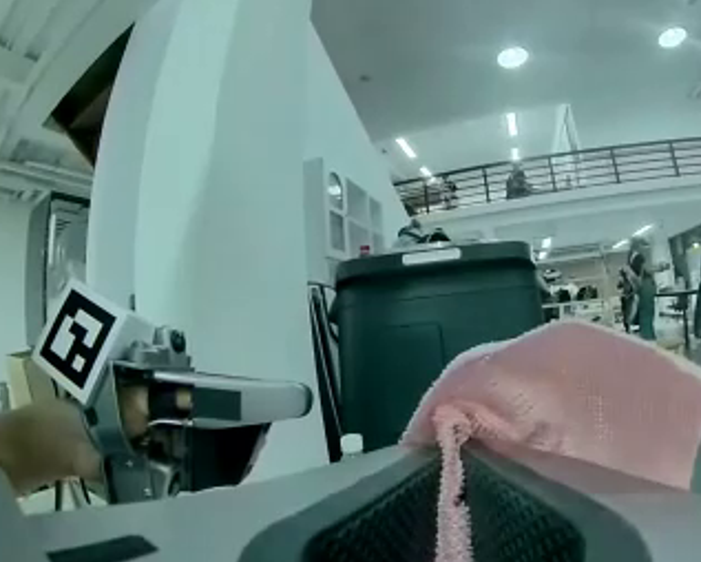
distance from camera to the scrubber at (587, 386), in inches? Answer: Roughly 3.5 in from the viewpoint.
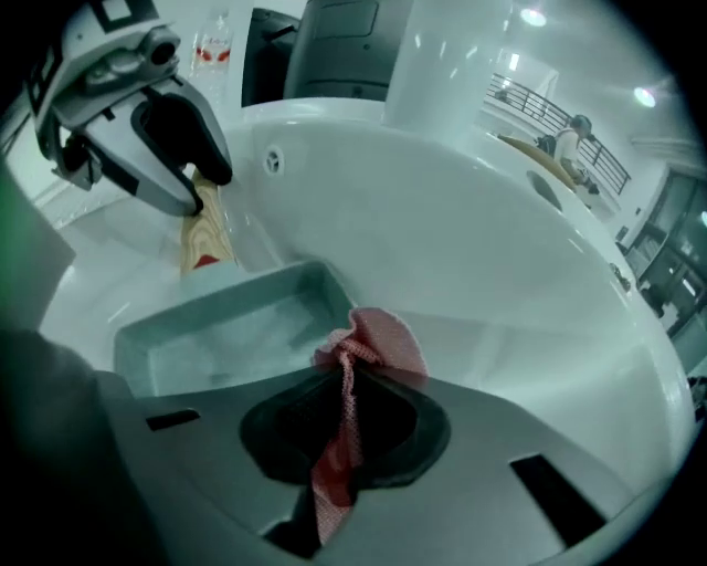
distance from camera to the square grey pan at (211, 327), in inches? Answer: Roughly 4.0 in from the viewpoint.
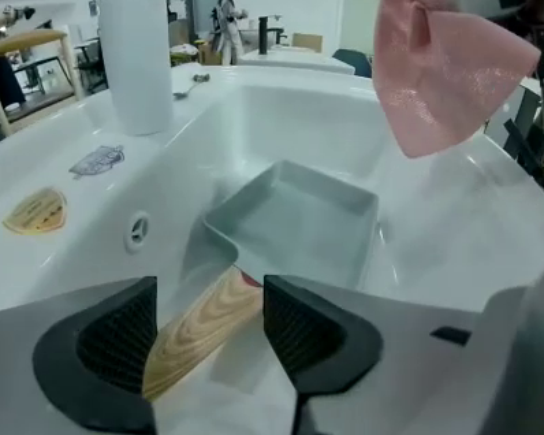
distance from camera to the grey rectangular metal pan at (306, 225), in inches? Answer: Roughly 11.5 in from the viewpoint.
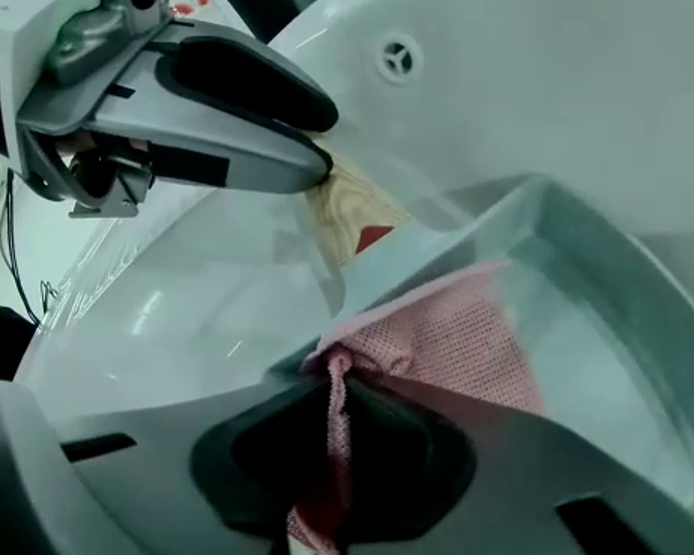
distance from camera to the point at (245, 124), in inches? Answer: Roughly 2.9 in from the viewpoint.
